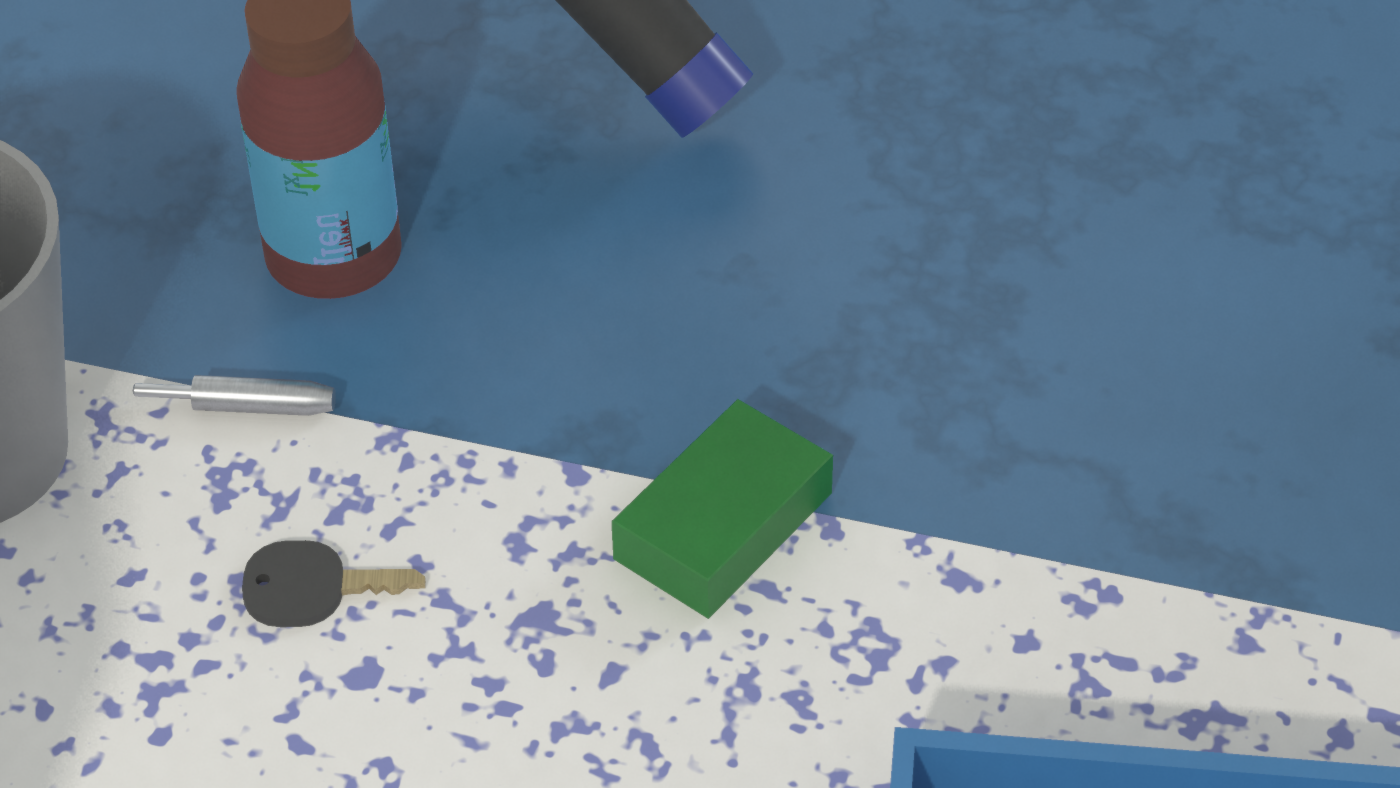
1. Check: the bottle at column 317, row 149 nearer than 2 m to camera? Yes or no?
yes
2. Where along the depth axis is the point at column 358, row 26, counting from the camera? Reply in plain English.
In camera coordinates, the point at column 358, row 26 has a depth of 1.004 m.
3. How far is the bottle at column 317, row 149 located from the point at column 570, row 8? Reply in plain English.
A straight line from the bottle at column 317, row 149 to the point at column 570, row 8 would be 0.105 m long.
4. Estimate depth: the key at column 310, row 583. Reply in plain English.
The distance from the camera to the key at column 310, row 583 comes out to 0.847 m.
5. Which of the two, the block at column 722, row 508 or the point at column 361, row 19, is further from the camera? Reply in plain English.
Of the block at column 722, row 508 and the point at column 361, row 19, the camera is farther from the point at column 361, row 19.
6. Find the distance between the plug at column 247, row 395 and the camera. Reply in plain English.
From the viewpoint of this photo, the plug at column 247, row 395 is 0.885 m away.
